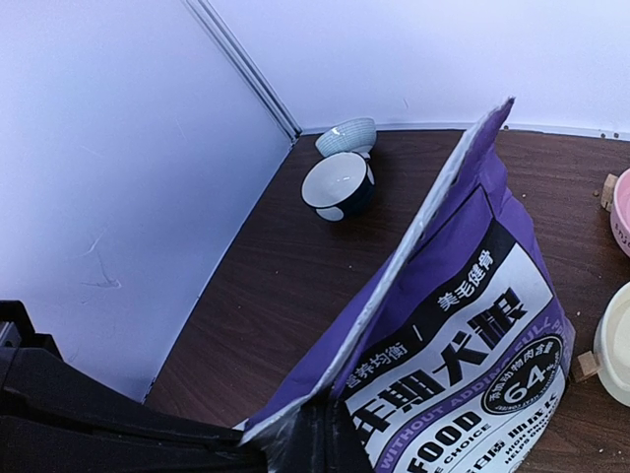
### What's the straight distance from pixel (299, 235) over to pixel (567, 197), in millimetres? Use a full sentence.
The distance of pixel (299, 235) from pixel (567, 197) is about 419 millimetres.

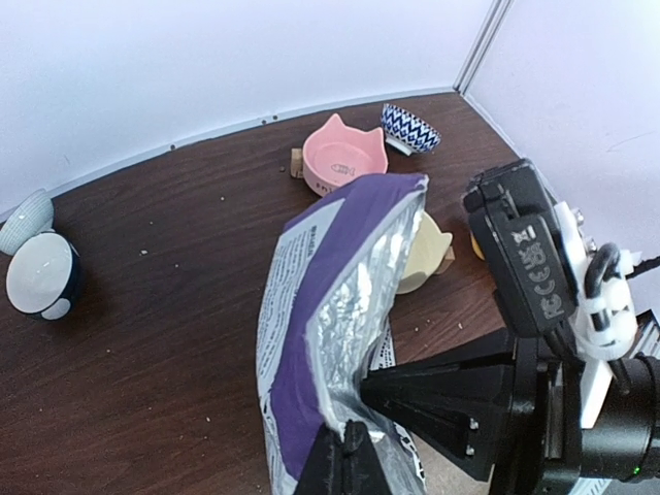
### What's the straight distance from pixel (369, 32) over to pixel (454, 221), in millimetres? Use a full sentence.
The distance of pixel (369, 32) from pixel (454, 221) is about 377 millimetres.

